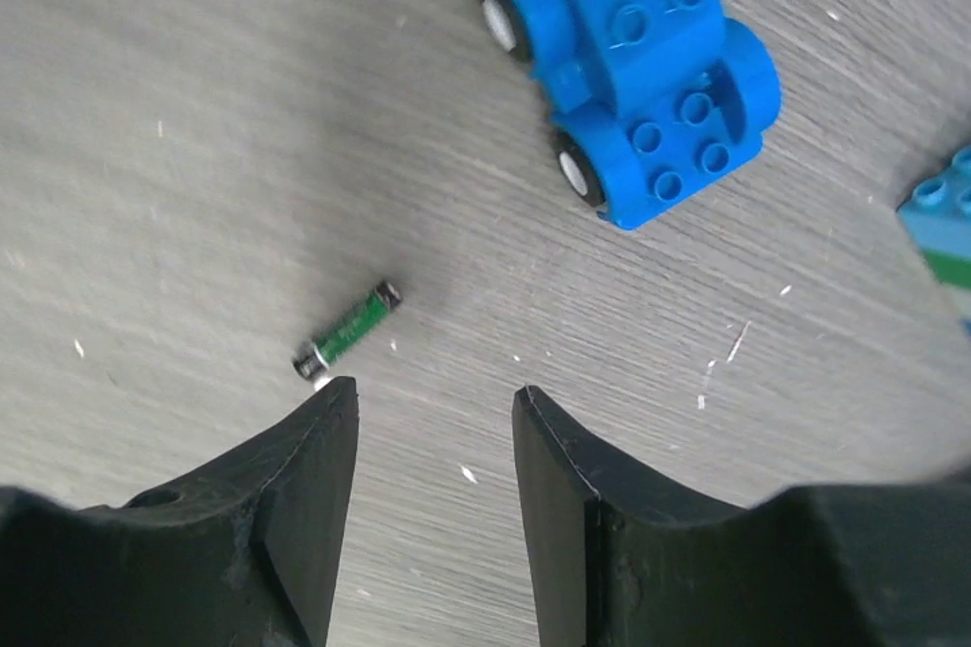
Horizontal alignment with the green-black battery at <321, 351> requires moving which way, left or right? left
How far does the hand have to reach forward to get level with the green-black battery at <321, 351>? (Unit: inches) around 1.5 in
